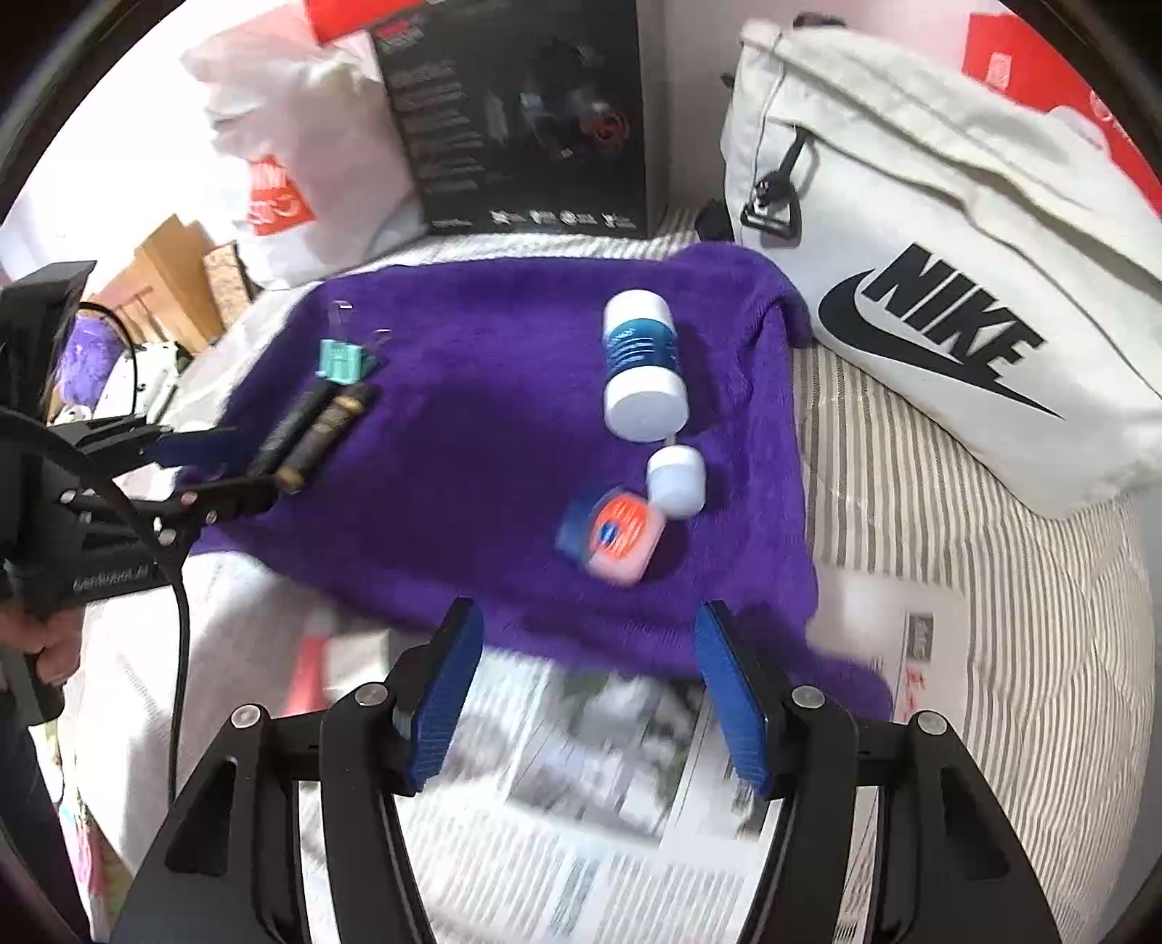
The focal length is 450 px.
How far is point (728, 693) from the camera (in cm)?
8.2
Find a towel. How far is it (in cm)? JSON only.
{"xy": [445, 496], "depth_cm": 20.4}
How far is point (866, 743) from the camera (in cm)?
6.0
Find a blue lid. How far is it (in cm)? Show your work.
Location: (574, 529)
Opposite edges: (567, 556), (599, 489)
Span in the image = √((599 − 567)² + (556 − 489)²) = 74 px
Actual span ≈ 2.9 cm
Distance from the camera = focal length × actual span / span in the image = 450 × 2.9 / 74 = 17.6 cm
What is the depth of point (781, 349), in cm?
19.2
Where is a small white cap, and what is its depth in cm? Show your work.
Location: (675, 473)
Opposite edges: (676, 445), (676, 519)
Span in the image = 519 − 445 = 74 px
Actual span ≈ 3.0 cm
Distance from the camera = focal length × actual span / span in the image = 450 × 3.0 / 74 = 18.2 cm
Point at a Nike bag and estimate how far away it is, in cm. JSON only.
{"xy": [905, 244], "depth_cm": 14.8}
